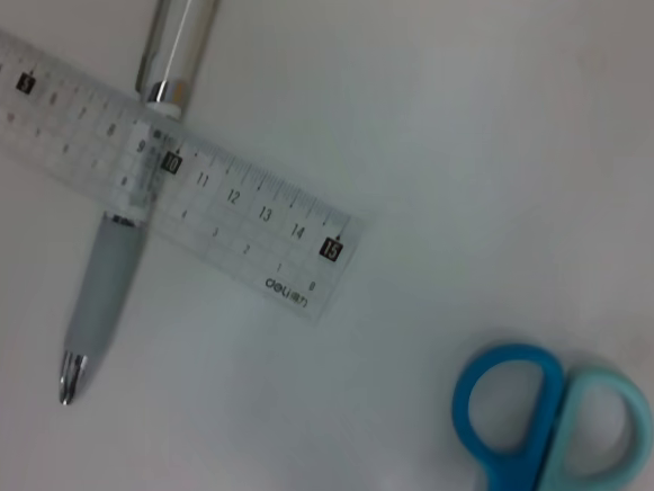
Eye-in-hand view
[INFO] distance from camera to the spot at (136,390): 196 mm.
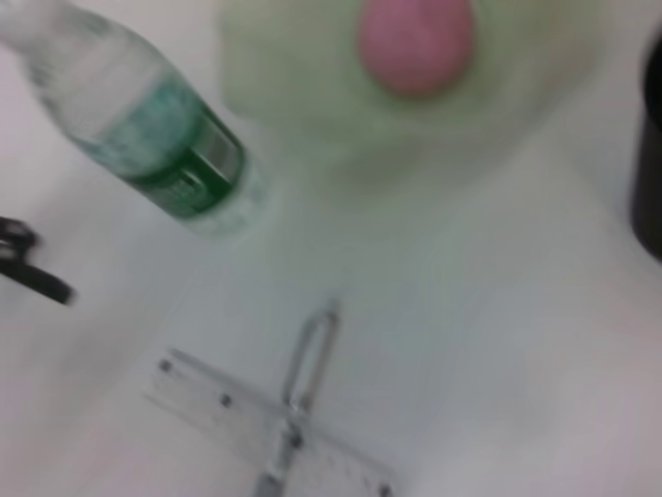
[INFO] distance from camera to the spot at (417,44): 321 mm.
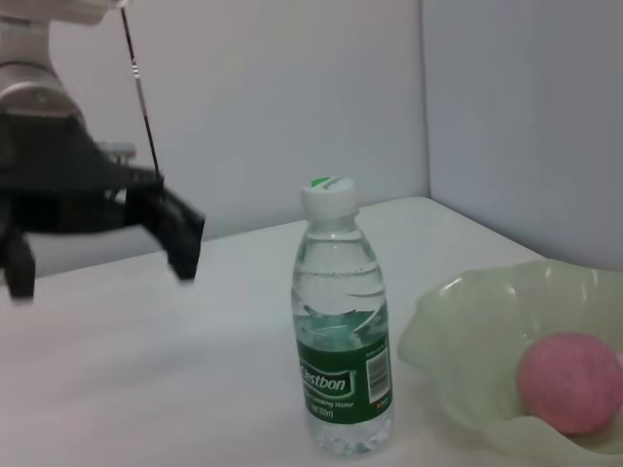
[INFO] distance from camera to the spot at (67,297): 653 mm.
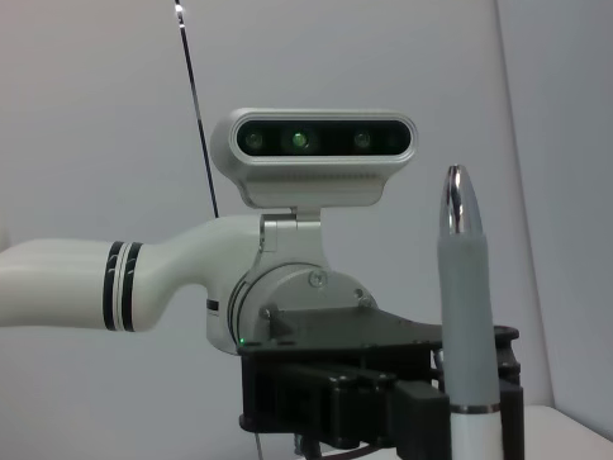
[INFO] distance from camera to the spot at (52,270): 533 mm.
